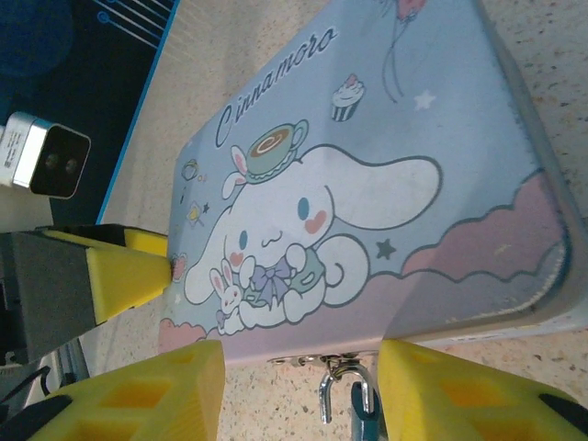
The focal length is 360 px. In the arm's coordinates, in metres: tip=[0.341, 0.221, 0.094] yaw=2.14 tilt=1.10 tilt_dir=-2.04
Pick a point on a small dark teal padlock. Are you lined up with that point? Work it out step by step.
Small dark teal padlock: at (364, 423)
Spot straight below the gripper: (328, 359)
Offset right in the picture: about -0.026 m (measured in the arm's xy plane; from this camera angle, the point appears right of the landing spot)
Offset up in the picture: about -0.020 m
Picture right, in the arm's axes = (cos(yaw), sin(yaw)) = (cos(2.14), sin(2.14)) = (-0.539, 0.842)
Picture up, in the arm's axes = (-sin(yaw), cos(yaw)) = (-0.842, -0.539)
Move = offset right * picture right + offset up * picture up = -0.026 * (-0.539, 0.842) + (-0.020) * (-0.842, -0.539) = (0.031, -0.011) m
Goal = tip + move = (0.341, 0.221) + (0.031, -0.011) = (0.372, 0.210) m
Distance to move = sqrt(0.031^2 + (-0.011)^2) = 0.033 m
Lined up (within 0.02 m)? 0.033 >= 0.02, so no
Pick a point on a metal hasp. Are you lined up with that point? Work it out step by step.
Metal hasp: at (354, 367)
Spot straight below the gripper: (328, 359)
Offset right in the picture: about -0.020 m (measured in the arm's xy plane; from this camera angle, the point appears right of the landing spot)
Offset up in the picture: about 0.000 m
Picture right, in the arm's axes = (cos(yaw), sin(yaw)) = (cos(2.14), sin(2.14)) = (-0.539, 0.842)
Picture up, in the arm's axes = (-sin(yaw), cos(yaw)) = (-0.842, -0.539)
Move = offset right * picture right + offset up * picture up = -0.020 * (-0.539, 0.842) + 0.000 * (-0.842, -0.539) = (0.011, -0.017) m
Goal = tip + move = (0.341, 0.221) + (0.011, -0.017) = (0.352, 0.204) m
Distance to move = sqrt(0.011^2 + (-0.017)^2) = 0.02025 m
Lined up (within 0.02 m)? 0.02025 >= 0.02, so no
